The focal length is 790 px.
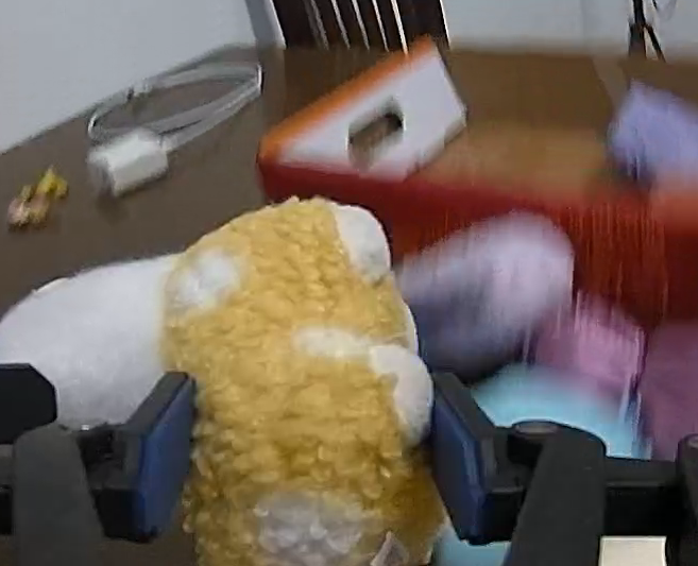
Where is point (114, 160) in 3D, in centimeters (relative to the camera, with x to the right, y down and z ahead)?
(-19.0, -9.7, 61.4)

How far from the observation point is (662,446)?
0.271 m

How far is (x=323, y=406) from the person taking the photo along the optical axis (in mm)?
129

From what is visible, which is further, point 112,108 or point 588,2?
point 588,2

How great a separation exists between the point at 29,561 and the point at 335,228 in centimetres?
10.0

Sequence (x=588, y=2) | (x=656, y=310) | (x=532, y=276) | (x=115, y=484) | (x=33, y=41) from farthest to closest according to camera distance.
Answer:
(x=588, y=2) → (x=33, y=41) → (x=656, y=310) → (x=532, y=276) → (x=115, y=484)

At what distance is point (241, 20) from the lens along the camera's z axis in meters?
1.035

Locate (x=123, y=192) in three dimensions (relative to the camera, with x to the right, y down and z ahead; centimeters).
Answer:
(-18.4, -7.2, 62.7)

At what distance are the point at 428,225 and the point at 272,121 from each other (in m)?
0.347

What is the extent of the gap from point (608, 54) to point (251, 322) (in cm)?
47.2

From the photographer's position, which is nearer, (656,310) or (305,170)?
(656,310)

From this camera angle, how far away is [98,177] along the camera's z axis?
657mm

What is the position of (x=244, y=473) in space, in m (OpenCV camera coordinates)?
(-0.017, 0.032, 0.128)

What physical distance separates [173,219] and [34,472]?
1.631ft

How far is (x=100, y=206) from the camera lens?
24.13 inches

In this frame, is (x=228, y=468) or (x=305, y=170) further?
(x=305, y=170)

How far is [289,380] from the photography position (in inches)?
5.15

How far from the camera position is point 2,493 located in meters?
0.087

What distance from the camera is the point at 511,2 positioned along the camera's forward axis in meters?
1.657

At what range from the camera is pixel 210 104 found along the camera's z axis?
2.550ft

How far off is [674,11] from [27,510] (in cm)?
208.6

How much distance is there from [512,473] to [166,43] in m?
0.933

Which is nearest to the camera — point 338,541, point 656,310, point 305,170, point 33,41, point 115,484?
point 115,484
